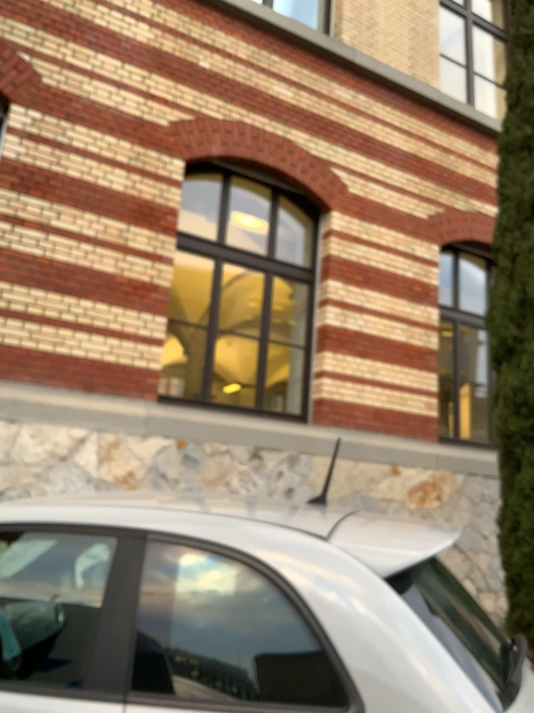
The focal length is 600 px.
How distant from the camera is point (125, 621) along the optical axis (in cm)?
146

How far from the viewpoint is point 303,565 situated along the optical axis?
57.5 inches

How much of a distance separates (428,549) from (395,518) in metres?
0.16

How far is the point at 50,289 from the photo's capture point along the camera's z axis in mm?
4926

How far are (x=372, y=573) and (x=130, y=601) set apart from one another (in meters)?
0.60

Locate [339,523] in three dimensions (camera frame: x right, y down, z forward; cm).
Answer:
(20, 47, 161)

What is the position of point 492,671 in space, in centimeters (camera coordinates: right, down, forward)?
(57, 81, 152)

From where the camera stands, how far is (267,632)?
2129 millimetres

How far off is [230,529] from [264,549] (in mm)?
112

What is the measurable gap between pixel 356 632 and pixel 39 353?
4.00 metres

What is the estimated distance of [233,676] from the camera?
7.11ft

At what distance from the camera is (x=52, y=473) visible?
455cm

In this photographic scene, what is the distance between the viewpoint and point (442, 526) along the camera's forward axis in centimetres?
165

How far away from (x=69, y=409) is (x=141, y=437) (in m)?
0.62

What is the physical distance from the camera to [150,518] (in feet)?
5.29

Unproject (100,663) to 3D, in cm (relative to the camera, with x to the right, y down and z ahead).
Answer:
(-39, 74, 143)

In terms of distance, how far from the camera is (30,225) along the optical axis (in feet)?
16.4
